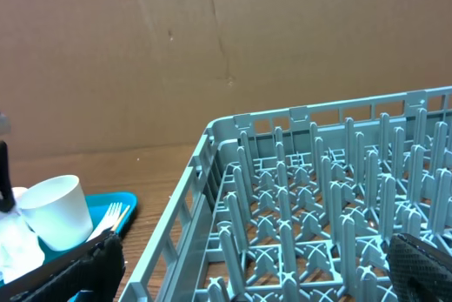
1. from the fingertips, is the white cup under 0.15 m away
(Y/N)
N
